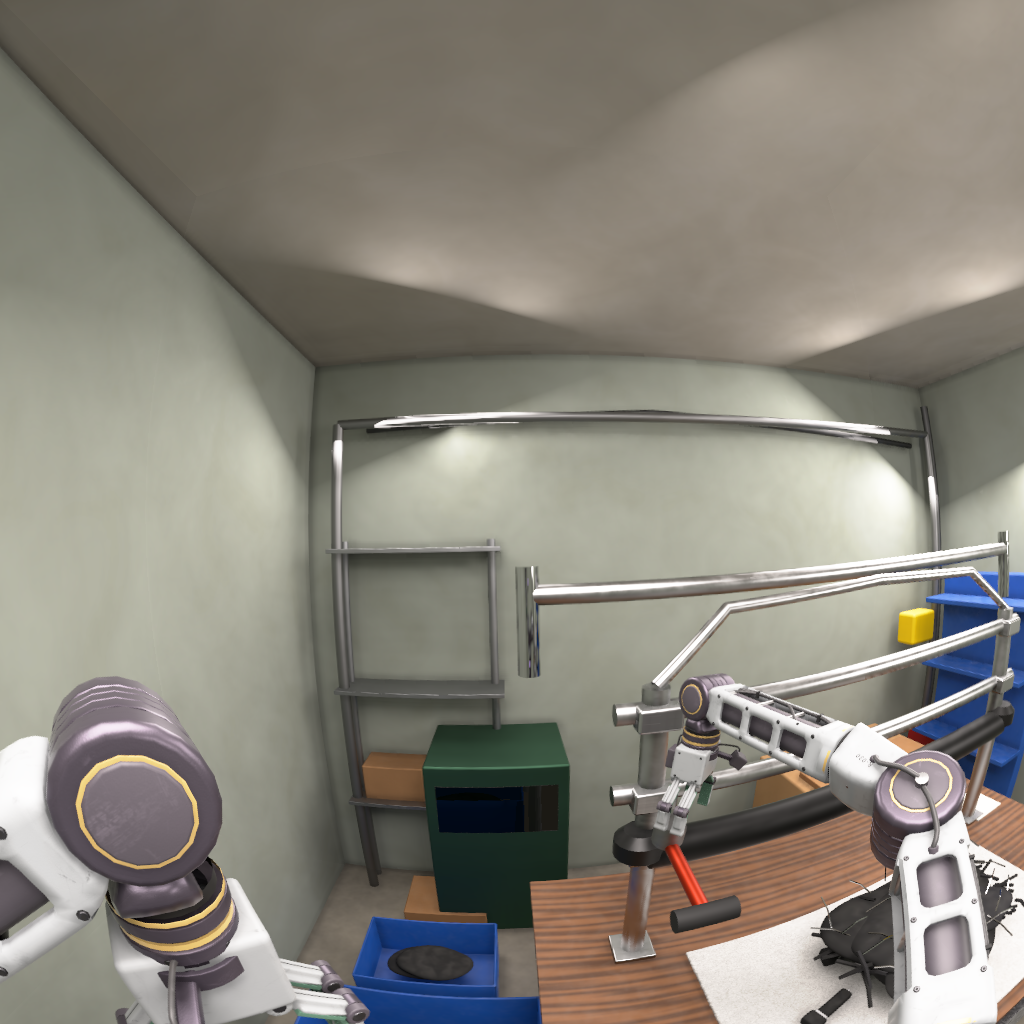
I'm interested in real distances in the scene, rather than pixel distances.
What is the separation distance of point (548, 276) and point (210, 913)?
64.12 inches

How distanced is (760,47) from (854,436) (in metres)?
2.169

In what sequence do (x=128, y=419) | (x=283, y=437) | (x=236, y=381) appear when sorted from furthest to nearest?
(x=283, y=437) → (x=236, y=381) → (x=128, y=419)

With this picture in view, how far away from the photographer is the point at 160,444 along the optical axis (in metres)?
0.980

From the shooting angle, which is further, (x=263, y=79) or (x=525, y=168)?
(x=525, y=168)

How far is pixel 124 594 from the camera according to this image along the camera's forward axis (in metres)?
0.824

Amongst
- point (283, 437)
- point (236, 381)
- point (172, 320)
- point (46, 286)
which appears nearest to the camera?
point (46, 286)

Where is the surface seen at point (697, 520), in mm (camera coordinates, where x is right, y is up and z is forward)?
(863, -40, 2055)

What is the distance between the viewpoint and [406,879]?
5.965ft

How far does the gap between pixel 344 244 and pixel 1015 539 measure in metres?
3.309

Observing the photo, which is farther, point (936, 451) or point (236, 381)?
point (936, 451)

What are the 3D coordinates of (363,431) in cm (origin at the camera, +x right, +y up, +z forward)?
(-68.4, 37.1, 205.4)

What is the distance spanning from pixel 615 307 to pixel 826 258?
2.658 feet

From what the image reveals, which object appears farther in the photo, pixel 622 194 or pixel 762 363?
pixel 762 363

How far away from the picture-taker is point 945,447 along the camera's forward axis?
1960 millimetres

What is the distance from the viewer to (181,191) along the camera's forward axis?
761mm

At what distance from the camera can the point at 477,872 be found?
149.3cm

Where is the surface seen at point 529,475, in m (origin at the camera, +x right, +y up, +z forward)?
(0.077, 0.161, 2.054)

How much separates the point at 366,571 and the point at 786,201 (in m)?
2.089

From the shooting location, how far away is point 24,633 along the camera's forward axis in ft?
1.655

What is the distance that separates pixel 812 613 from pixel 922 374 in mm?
1593

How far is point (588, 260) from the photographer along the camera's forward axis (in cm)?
131.1

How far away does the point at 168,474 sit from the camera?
1020mm
